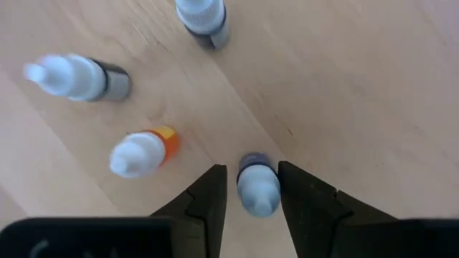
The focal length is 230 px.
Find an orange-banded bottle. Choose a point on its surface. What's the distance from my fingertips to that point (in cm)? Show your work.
Where the fingertips would meet: at (252, 169), depth: about 10.9 cm
Orange-banded bottle: at (145, 149), depth: about 8.6 cm
Ahead = object depth - fingertip depth = 8.6 - 10.9 = -2.3 cm
Right of the fingertips: about -4.2 cm
Down from the fingertips: about -1.1 cm
Distance = sqrt(ahead^2 + right^2 + down^2) = sqrt((-2.3)^2 + (-4.2)^2 + (-1.1)^2) = 4.9 cm
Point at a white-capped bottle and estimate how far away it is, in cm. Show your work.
Pixel: (75, 77)
Opposite edges: (71, 99), (82, 56)
Size in the image = sqrt((82 - 71)^2 + (99 - 56)^2) = 44 px
Physical size: about 1.7 cm
Depth = focal length * physical size / size in the image = 230 * 1.7 / 44 = 8.9 cm
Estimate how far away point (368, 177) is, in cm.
11.9
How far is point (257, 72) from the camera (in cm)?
11.6
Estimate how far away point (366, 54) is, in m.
0.113
